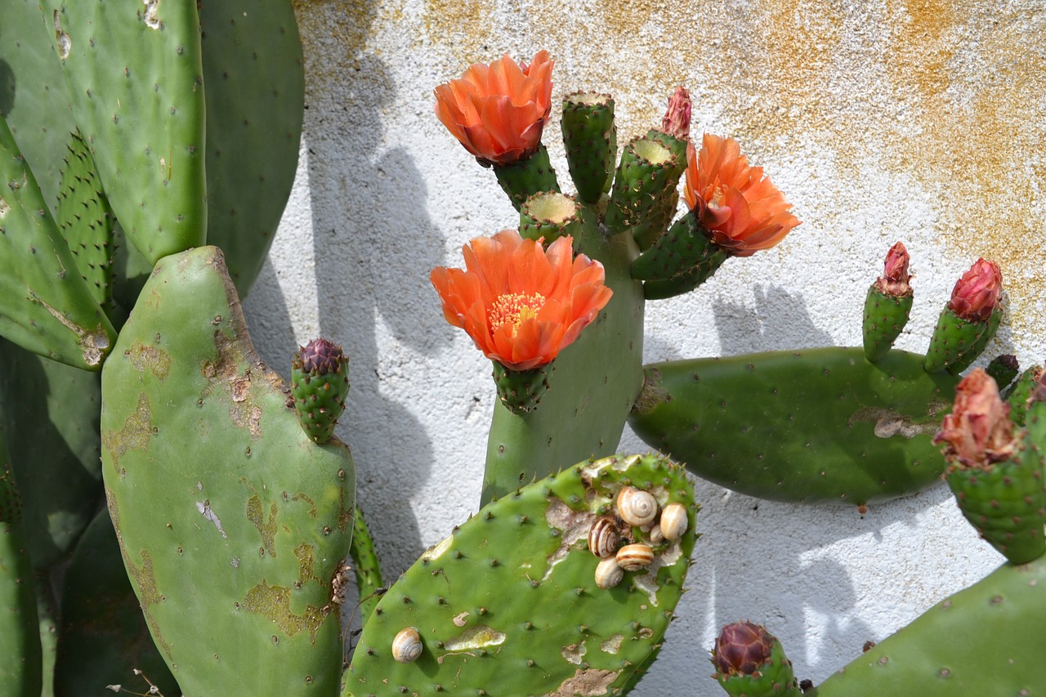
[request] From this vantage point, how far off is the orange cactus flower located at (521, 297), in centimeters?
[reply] It's 61.5 centimeters away.
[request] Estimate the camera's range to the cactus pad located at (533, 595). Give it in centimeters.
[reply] 60.2 centimeters or so.
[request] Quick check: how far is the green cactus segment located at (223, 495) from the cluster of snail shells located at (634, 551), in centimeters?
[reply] roughly 21.7 centimeters
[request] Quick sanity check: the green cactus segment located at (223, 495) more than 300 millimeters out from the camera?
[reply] Yes.
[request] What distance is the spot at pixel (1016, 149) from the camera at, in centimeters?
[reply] Its depth is about 79.1 centimeters.
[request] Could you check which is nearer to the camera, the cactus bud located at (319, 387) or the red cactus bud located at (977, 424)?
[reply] the red cactus bud
